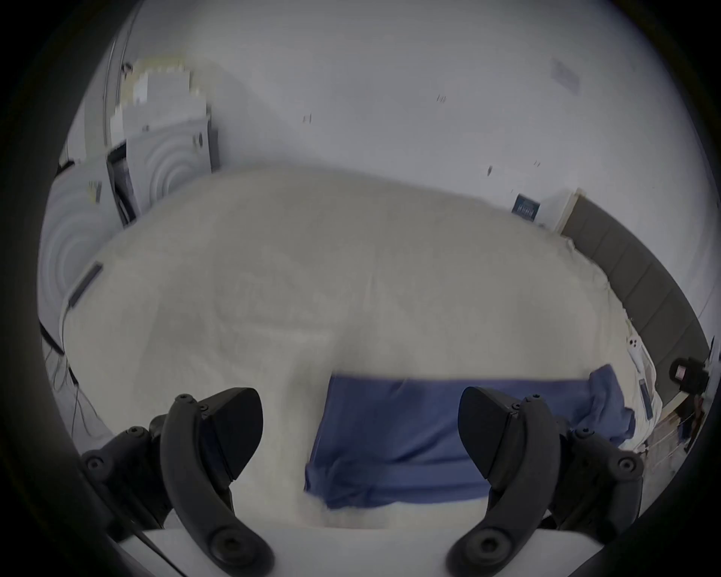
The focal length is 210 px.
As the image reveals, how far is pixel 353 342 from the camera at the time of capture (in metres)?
0.281

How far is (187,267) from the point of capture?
33.4 centimetres

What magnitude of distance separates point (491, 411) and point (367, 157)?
114.7 centimetres

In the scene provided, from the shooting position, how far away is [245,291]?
31.6 centimetres

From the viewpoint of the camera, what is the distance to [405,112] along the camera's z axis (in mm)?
773

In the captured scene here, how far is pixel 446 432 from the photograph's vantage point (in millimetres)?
204

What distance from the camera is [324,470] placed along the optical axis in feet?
0.534

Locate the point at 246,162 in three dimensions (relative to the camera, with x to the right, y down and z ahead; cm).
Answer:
(-70.1, -77.3, 102.7)

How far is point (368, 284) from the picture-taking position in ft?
1.191

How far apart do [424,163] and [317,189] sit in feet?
2.000

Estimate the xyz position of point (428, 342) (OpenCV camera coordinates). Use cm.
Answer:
(9.8, 7.8, 29.5)

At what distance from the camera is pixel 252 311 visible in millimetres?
292

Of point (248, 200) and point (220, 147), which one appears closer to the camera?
point (248, 200)

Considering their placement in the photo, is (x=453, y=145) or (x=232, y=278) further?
(x=453, y=145)

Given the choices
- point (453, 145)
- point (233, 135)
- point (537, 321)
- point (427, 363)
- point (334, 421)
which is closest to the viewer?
point (334, 421)

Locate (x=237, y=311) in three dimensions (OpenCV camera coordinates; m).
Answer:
(-0.186, 0.034, 0.286)

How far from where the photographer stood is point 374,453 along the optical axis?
183 mm

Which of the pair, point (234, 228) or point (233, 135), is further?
point (233, 135)

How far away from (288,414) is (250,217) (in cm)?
47.8

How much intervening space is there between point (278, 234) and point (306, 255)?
104mm

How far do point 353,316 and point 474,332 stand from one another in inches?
7.92

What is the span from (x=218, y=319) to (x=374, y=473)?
289 mm

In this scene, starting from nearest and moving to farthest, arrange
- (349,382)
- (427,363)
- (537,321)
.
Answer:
(349,382), (427,363), (537,321)
